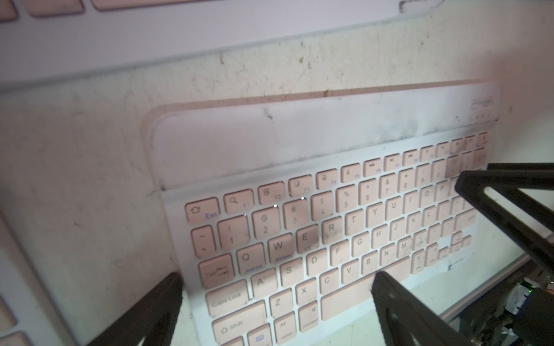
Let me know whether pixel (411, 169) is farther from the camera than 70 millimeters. Yes
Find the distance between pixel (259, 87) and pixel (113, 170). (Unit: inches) I'd say 2.6 inches.
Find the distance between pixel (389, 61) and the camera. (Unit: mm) Looks like 113 millimeters.
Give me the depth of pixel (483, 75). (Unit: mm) It's about 148 millimeters away.
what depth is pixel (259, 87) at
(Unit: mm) 90 millimeters from the camera.
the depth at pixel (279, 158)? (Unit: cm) I'd estimate 10.1 centimeters.
